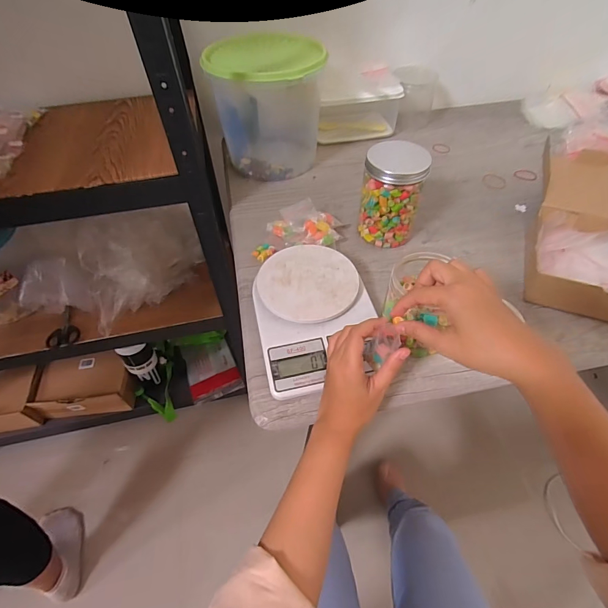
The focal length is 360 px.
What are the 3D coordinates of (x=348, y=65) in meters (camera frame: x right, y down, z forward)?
(0.088, -0.466, 0.710)

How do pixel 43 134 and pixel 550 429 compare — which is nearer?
pixel 550 429

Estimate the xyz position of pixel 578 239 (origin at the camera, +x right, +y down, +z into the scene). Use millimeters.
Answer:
(395, -93, 522)

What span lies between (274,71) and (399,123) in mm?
360

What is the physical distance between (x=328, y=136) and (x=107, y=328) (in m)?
0.637

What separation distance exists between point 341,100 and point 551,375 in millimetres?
636

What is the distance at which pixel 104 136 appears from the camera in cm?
63.7

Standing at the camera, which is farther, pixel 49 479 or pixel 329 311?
pixel 49 479

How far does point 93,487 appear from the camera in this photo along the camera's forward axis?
1.100 metres

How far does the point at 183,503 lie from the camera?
3.779 feet

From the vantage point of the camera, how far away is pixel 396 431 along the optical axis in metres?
1.117

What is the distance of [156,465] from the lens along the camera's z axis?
111.0 centimetres

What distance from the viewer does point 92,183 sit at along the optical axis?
1.784 feet

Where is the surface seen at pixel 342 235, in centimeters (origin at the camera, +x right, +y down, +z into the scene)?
(6.3, -11.2, 59.2)

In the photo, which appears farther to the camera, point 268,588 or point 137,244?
point 137,244

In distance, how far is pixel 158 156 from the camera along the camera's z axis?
23.28 inches

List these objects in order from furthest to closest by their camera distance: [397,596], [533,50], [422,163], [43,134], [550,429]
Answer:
[533,50], [43,134], [397,596], [422,163], [550,429]

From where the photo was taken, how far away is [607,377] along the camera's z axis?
1.185 metres

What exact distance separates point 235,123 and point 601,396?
1395mm

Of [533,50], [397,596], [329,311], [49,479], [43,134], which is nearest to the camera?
[329,311]

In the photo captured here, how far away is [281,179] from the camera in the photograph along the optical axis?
2.301 feet

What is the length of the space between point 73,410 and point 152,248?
551mm

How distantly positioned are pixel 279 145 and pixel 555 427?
0.705 metres
